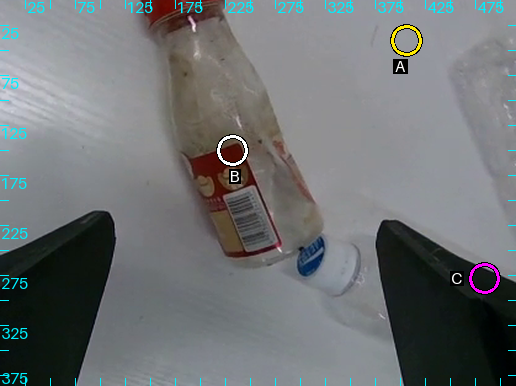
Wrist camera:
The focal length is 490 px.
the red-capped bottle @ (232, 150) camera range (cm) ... 22.4
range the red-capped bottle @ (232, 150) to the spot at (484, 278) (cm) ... 14.6
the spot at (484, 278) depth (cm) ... 9.5
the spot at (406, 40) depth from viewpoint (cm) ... 32.3
